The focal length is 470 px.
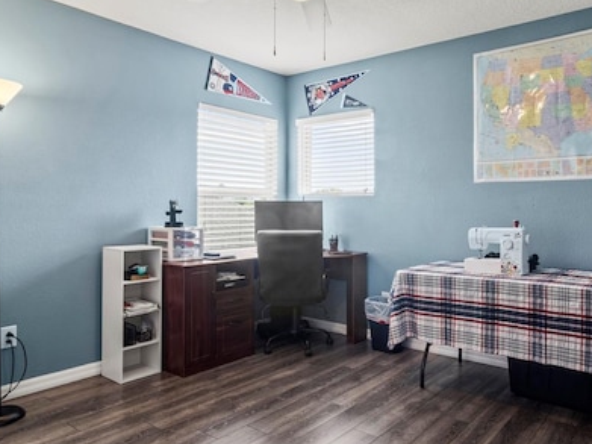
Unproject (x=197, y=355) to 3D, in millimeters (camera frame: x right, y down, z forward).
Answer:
(-710, 983, 3464)

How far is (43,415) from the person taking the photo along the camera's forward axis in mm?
2784

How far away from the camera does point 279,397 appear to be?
9.66 feet

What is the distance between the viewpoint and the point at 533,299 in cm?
254

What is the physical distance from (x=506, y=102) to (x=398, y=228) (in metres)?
1.33

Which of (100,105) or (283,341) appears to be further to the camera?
(283,341)

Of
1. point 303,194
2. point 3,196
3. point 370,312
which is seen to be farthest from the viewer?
point 303,194

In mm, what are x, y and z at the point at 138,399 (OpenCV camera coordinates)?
(-983, 1124, 3003)

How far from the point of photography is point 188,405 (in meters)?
2.88

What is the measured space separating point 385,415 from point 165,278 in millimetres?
1876

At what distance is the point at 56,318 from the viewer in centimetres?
331

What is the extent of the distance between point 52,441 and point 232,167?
2689 millimetres

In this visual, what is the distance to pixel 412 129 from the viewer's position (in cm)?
399

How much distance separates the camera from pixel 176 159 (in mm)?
4014

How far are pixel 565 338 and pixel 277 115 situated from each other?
11.3ft

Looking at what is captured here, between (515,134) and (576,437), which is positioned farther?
(515,134)

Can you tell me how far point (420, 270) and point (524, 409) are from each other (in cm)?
107

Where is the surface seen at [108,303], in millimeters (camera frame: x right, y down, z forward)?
(-1318, 590, 3442)

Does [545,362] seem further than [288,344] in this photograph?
No

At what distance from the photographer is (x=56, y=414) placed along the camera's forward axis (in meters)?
2.80

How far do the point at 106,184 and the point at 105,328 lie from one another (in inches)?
41.0

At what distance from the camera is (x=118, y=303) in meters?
3.34

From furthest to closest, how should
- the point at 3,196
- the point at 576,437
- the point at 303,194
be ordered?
the point at 303,194 > the point at 3,196 > the point at 576,437
